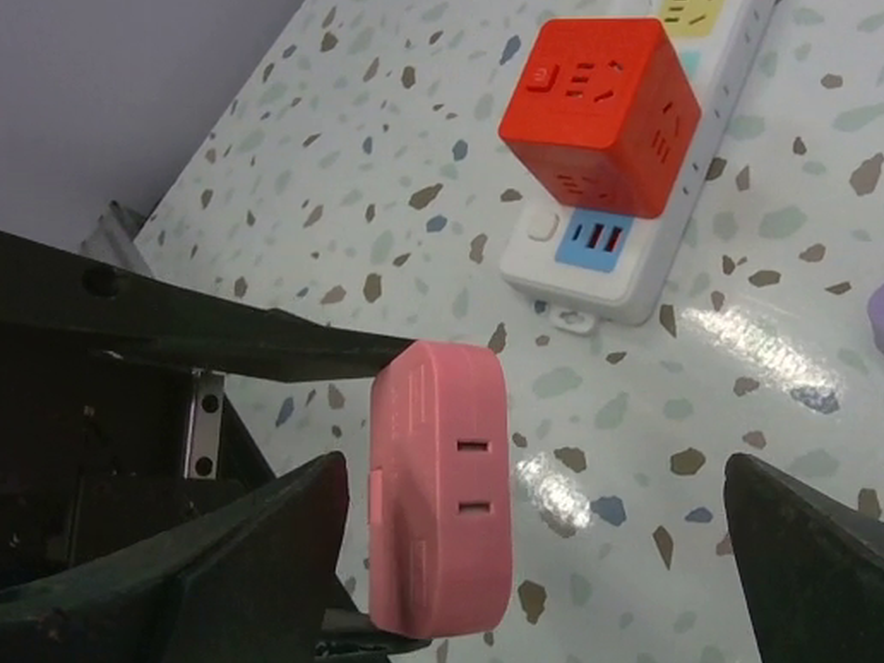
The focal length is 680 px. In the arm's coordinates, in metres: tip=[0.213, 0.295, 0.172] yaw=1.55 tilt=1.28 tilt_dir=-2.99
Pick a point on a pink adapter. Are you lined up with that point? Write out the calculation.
Pink adapter: pixel (437, 480)
Where the gripper would land if lowered vertically: (534, 470)
Offset right in the picture ≈ -0.011 m
Offset up in the picture ≈ -0.005 m
Picture right, in the arm's axes = (cos(yaw), sin(yaw)) = (cos(1.55), sin(1.55)) = (0.021, 1.000)
Picture up, in the arm's axes = (-sin(yaw), cos(yaw)) = (-1.000, 0.021)
Move = offset right × picture right + offset up × picture up = -0.011 × (0.021, 1.000) + (-0.005) × (-1.000, 0.021) = (0.005, -0.011) m
New position = tip + move = (0.213, 0.295) + (0.005, -0.011) = (0.218, 0.284) m
Length of the move = √(0.005² + (-0.011)²) = 0.012 m
Lined up (within 0.02 m)? 0.012 < 0.02, so yes
